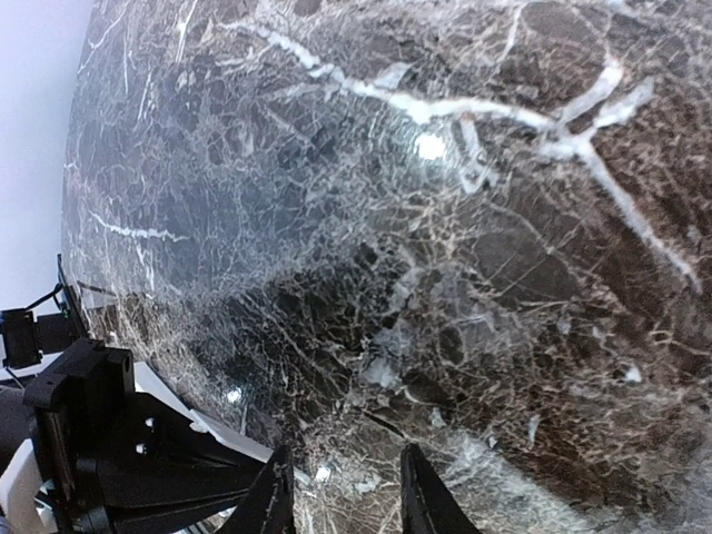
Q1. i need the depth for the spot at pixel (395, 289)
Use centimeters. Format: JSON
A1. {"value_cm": 11.7}

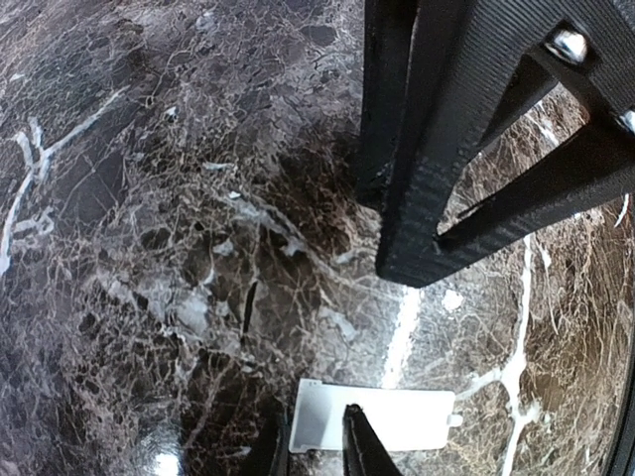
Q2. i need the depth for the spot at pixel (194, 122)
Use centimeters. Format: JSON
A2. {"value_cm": 12.2}

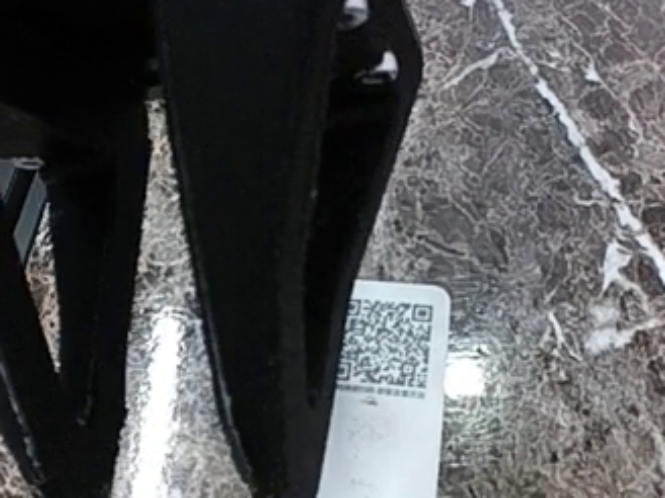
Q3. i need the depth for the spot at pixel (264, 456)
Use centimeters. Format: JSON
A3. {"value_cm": 7.7}

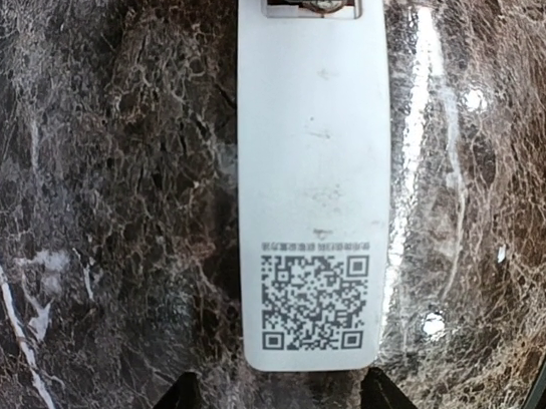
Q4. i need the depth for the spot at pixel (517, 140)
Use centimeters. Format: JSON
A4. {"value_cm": 9.2}

